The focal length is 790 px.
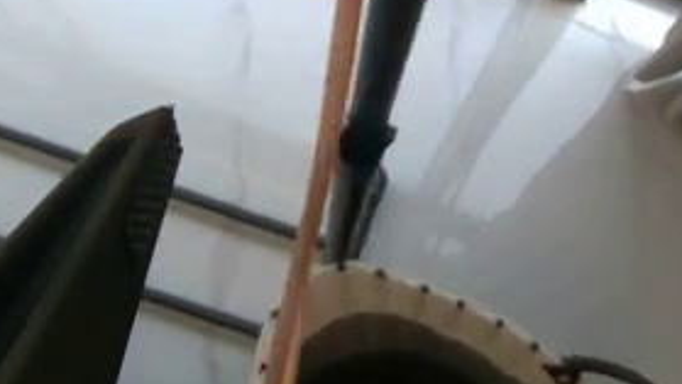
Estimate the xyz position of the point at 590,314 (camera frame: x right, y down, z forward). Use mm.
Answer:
(354, 172, 1096)

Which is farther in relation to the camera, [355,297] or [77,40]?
[77,40]

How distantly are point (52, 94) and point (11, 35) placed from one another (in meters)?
0.098

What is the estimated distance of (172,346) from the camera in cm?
105.5

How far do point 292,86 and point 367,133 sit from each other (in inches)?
26.40

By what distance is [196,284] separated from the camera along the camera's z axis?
106.6cm

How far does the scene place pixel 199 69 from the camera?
42.96 inches

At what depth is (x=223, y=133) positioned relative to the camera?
3.558ft

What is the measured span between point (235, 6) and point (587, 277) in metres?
0.625

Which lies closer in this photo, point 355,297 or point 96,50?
point 355,297

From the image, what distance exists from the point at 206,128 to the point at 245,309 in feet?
0.812

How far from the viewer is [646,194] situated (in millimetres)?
1130

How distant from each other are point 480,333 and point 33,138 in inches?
26.46

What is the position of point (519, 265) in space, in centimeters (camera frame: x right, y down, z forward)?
(25.4, 10.2, 110.1)

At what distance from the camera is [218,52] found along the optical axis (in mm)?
1094

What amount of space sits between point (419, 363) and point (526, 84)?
482 mm

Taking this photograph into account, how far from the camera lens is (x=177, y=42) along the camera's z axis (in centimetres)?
109.3

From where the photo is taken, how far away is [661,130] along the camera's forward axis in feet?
3.719

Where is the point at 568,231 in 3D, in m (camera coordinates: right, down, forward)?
(0.329, 0.055, 1.115)

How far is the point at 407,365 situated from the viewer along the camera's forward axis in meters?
0.851

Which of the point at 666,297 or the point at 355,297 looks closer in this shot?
the point at 355,297
